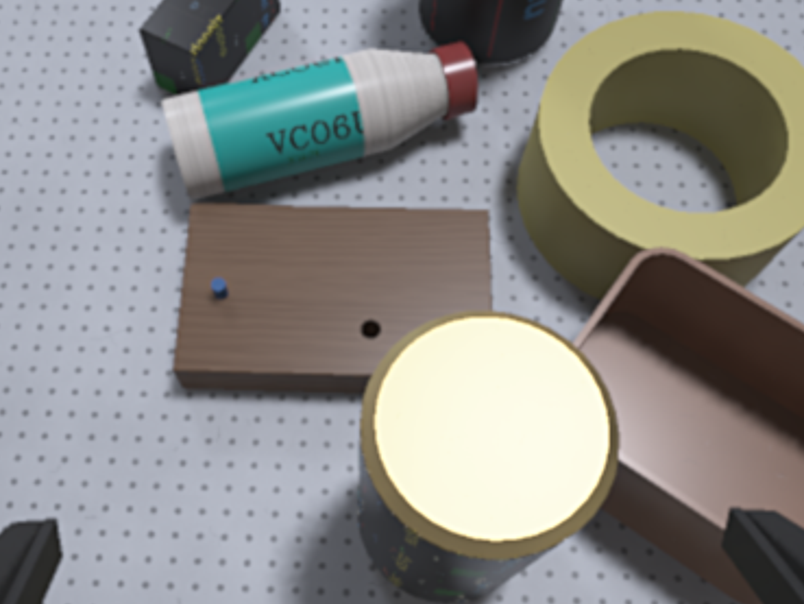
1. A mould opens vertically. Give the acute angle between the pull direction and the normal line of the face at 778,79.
~1°.
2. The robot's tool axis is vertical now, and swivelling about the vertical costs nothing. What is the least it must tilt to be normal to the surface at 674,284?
~90°.
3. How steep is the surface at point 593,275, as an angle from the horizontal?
~90°.
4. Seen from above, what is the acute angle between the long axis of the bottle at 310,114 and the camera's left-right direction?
~18°.
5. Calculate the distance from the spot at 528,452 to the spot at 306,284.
~15 cm.
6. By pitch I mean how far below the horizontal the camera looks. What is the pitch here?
~65°.
